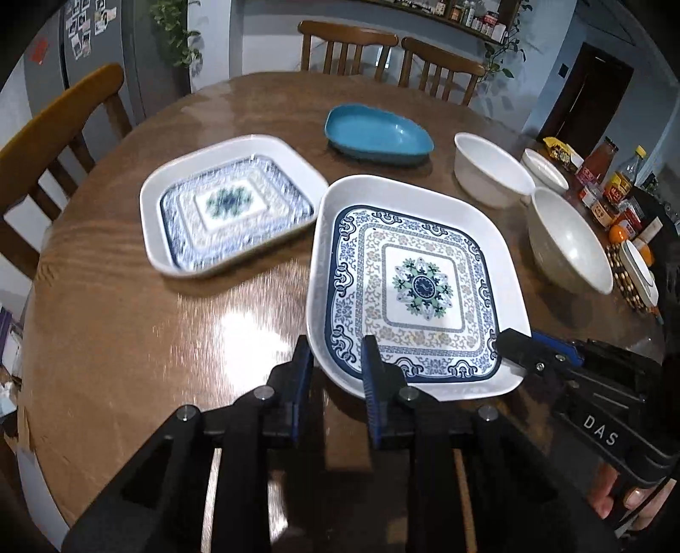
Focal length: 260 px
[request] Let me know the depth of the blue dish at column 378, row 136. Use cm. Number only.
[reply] 29.3
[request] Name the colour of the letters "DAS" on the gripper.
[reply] The letters are white.
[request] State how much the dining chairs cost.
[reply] The photo can't show how much the chairs cost, so I can't tell.
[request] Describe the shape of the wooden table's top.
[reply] The table's top is round.
